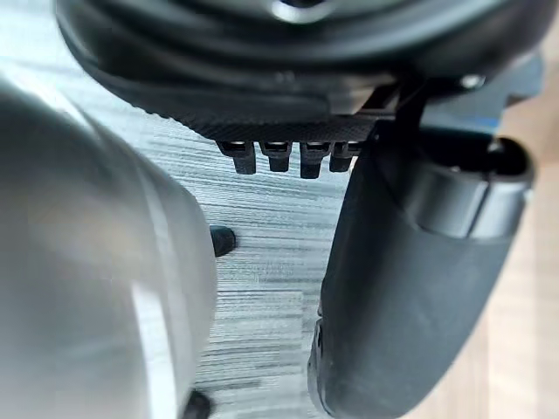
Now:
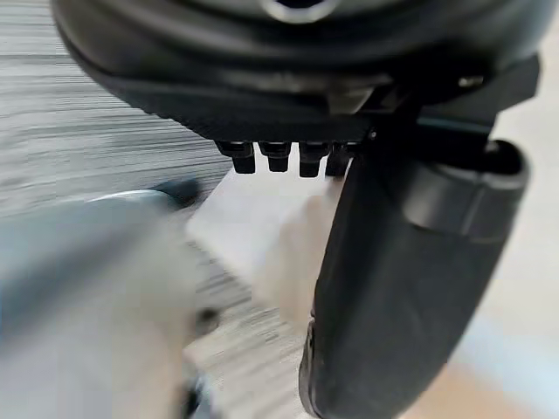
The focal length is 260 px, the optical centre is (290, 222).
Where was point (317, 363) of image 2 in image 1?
on the gripper
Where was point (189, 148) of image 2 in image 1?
[246, 190]
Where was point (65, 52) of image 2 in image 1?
hidden
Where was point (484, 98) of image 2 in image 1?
on the gripper
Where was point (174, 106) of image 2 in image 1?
on the gripper
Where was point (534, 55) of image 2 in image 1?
on the gripper
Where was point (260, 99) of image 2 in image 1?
on the gripper
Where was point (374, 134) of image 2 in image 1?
on the gripper
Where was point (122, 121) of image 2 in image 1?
[189, 152]
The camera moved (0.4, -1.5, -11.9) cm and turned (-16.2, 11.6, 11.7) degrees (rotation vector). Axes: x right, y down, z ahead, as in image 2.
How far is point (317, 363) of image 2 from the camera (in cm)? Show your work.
Match in image 1: it moves with the camera, so can't triangulate
Estimated depth ≈ 7.1 cm
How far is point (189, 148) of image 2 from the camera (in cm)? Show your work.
Match in image 1: (246, 190)
Lens distortion: small
Corrected for the turn = (246, 190) rotated by (16.2, -11.6, -11.7) degrees = (169, 123)
Shift in y = 123 - 148 = -25 px
Pixels from centre = 123 - 222 = -99 px
Depth = (focal length × move down - pixels from centre × move ahead) / shift = (260 × (-1.5) - (-99) × (-11.9)) / (-25) = (-390 - 1178.1) / (-25) = -1568.1 / (-25) = 62.7 cm
